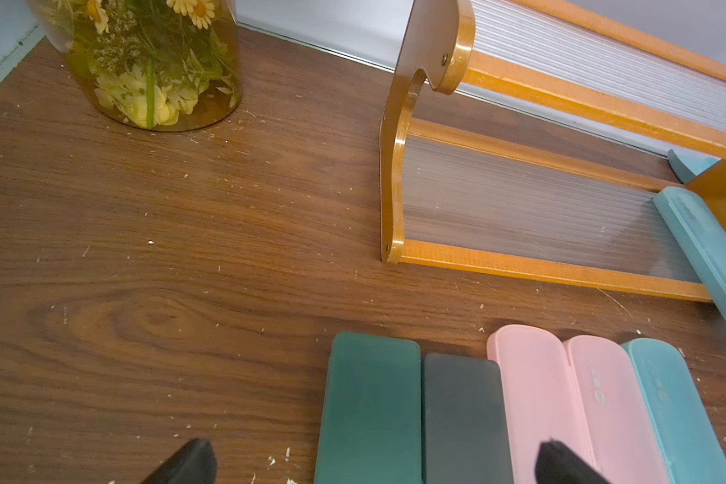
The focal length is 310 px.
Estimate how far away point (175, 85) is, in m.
0.276
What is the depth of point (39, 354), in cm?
20.3
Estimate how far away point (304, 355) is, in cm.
24.8
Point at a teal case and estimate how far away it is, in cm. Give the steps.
Position in the image: (367, 472)
Edge pixels: (320, 428), (421, 428)
Apparent span = 421 - 320 = 101 px
Real span: about 7.2 cm
Distance from the camera = focal length * real span / apparent span = 310 * 7.2 / 101 = 22.1 cm
